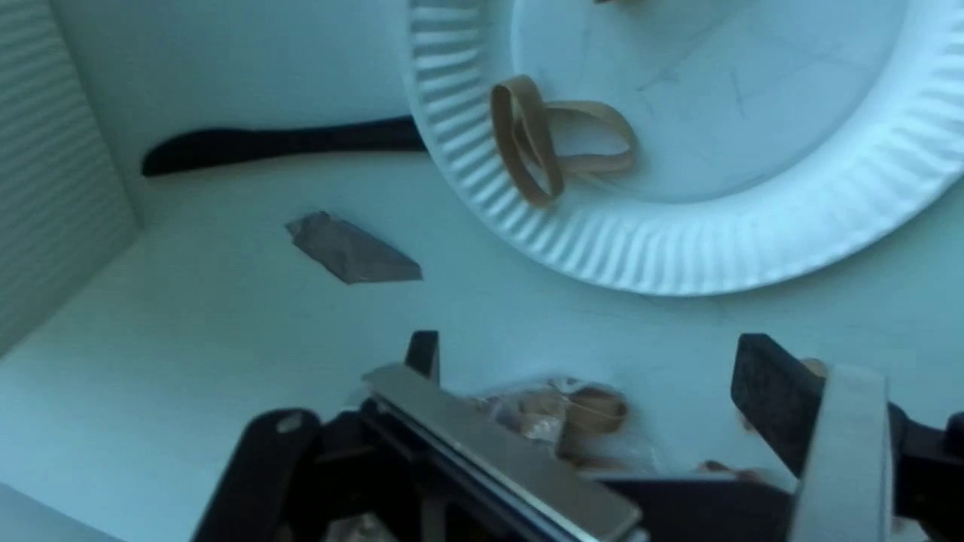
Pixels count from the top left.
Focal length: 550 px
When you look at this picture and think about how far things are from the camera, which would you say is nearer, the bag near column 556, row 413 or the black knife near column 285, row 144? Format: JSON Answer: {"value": "black knife"}
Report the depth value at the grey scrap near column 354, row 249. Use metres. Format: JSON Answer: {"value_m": 0.297}
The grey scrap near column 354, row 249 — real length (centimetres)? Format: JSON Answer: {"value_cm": 6.5}
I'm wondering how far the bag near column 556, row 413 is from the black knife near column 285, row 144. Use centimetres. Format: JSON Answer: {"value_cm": 19.9}
